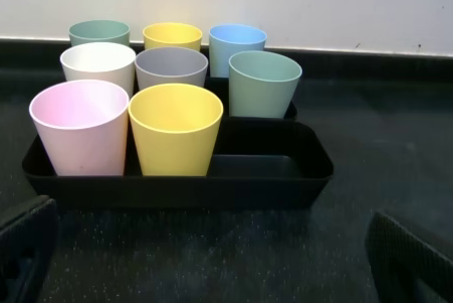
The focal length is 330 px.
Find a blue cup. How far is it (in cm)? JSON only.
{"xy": [241, 32], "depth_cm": 45.8}
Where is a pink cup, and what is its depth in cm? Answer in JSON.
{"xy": [78, 108], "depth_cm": 28.0}
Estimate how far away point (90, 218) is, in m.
0.270
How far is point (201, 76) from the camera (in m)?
0.333
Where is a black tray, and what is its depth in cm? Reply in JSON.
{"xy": [270, 166], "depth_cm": 33.9}
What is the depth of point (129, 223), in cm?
26.9
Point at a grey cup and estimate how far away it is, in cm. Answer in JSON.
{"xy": [166, 64], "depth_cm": 36.9}
